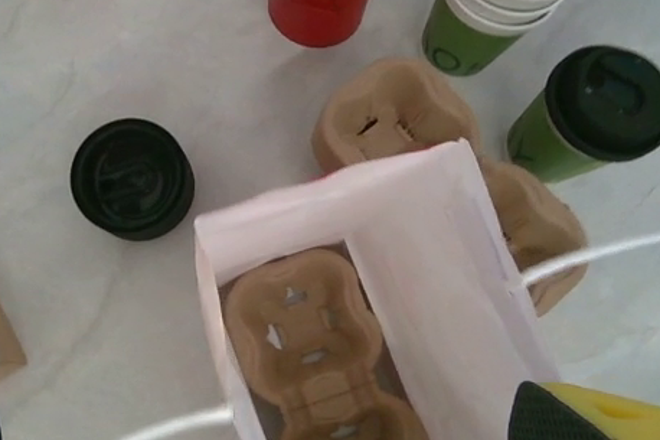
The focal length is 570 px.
Q: Which horizontal and vertical shift centers the end effector on the red straw cup @ column 317, row 2? (Unit: millimeters)
A: 56 right and 15 up
Q: Find the depth of the red straw cup @ column 317, row 2. (Unit: millimeters) Number only.
A: 461
Q: Relative to my fingertips, how far to the side is the black lid @ column 131, row 169? (Unit: millimeters)
A: 93 left
